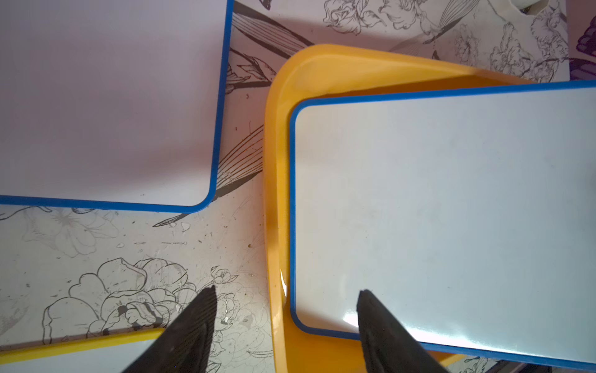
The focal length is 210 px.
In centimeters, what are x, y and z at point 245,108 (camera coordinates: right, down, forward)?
(-4.0, -6.4, 19.4)

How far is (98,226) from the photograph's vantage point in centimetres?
15.9

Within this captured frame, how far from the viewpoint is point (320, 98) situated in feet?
0.638

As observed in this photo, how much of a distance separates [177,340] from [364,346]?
7.2cm

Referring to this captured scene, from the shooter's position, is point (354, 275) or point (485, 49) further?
point (485, 49)

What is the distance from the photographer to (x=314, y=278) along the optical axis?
0.201 m

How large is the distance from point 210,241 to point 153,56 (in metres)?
0.150

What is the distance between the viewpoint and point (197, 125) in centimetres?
18.0

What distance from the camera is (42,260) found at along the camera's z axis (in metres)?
0.149

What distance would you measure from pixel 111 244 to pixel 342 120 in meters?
0.213

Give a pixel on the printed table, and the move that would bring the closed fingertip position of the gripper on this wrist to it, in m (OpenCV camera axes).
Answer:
(193, 252), offset (-0.082, 0.006, 0.087)

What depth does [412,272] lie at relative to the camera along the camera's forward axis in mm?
183

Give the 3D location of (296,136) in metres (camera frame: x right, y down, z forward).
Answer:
(0.008, -0.041, 0.199)

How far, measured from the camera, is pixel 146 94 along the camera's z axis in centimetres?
16.7

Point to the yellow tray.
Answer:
(274, 194)

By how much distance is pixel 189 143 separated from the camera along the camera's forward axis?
178 millimetres

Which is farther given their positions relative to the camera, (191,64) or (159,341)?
(191,64)

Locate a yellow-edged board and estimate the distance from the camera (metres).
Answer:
[81, 354], 0.157 metres

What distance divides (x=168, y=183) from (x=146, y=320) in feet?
0.348

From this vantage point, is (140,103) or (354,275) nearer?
(140,103)

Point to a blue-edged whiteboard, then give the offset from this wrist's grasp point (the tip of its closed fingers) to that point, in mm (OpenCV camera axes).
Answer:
(451,210), offset (138, -28, 81)
